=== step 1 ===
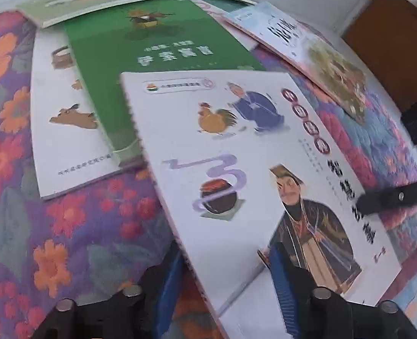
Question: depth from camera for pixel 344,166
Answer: Approximately 7.4in

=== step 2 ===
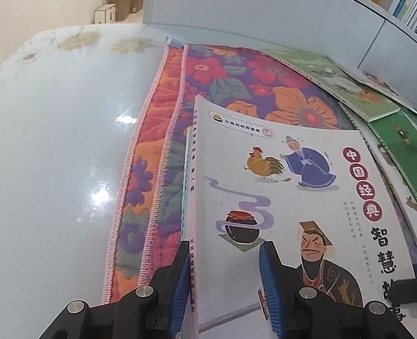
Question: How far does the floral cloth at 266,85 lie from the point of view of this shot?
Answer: Approximately 10.7in

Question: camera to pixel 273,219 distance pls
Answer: Approximately 5.7in

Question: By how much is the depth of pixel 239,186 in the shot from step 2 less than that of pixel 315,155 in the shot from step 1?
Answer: 0.9in

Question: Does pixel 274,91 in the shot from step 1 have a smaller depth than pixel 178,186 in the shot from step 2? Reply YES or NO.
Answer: NO

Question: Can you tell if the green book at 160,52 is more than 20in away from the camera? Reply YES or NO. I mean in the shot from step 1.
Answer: NO

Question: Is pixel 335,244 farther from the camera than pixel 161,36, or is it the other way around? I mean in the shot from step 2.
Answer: Pixel 161,36

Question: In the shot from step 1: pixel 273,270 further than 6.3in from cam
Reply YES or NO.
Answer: NO

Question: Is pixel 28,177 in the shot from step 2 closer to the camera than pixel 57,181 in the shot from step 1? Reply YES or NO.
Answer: NO

